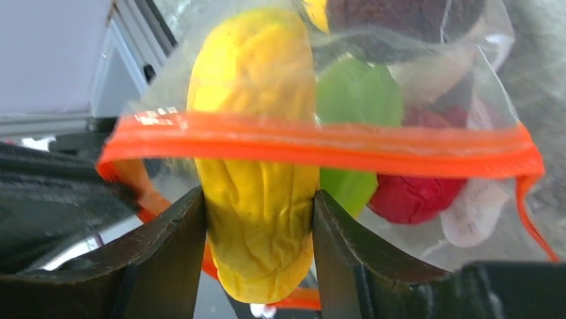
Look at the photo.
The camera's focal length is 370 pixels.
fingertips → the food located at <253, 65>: 5.7 centimeters.
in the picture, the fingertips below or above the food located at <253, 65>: Below.
